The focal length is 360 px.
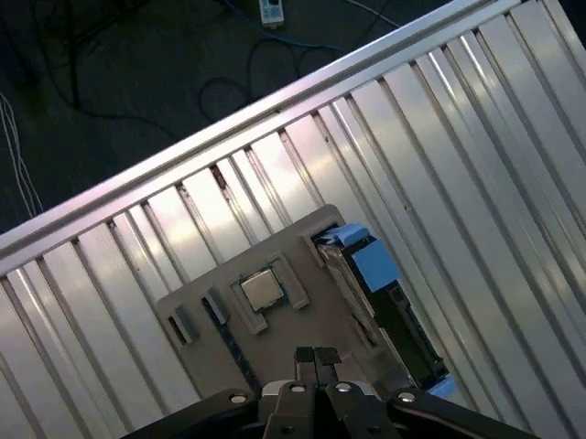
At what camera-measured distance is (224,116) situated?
3.987ft

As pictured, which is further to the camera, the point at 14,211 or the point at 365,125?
the point at 14,211

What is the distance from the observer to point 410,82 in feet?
1.262

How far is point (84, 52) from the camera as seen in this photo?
1.196 meters

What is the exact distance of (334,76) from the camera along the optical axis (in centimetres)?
38.1

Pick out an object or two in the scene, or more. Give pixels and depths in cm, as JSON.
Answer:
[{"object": "small square chip", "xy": [261, 291], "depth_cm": 35.1}, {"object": "grey holder tray", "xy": [298, 244], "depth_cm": 36.6}, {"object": "disk", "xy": [375, 274], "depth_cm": 21.7}, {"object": "slatted metal table", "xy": [476, 137], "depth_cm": 38.5}]

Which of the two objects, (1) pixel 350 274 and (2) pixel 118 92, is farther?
(2) pixel 118 92

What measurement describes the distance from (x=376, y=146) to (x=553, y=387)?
0.316 m

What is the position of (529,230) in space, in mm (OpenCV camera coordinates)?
(254, 6, 383)

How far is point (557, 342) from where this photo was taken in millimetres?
380

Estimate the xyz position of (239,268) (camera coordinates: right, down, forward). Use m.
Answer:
(-0.052, 0.043, 0.362)

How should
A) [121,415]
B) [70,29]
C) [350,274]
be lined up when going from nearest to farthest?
[350,274]
[121,415]
[70,29]

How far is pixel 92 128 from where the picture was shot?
3.926ft

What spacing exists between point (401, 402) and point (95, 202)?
357 millimetres

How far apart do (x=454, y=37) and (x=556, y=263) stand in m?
0.266

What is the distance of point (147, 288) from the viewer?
37.2 centimetres

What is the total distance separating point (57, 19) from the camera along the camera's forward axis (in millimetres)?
1189

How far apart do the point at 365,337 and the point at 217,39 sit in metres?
1.195
